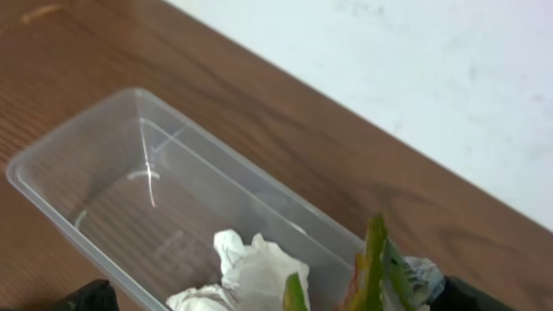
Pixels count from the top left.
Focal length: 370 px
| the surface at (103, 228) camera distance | 34.5 centimetres |
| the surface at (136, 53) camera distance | 50.5 centimetres |
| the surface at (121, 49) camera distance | 50.5 centimetres |
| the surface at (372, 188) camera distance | 44.0 centimetres |
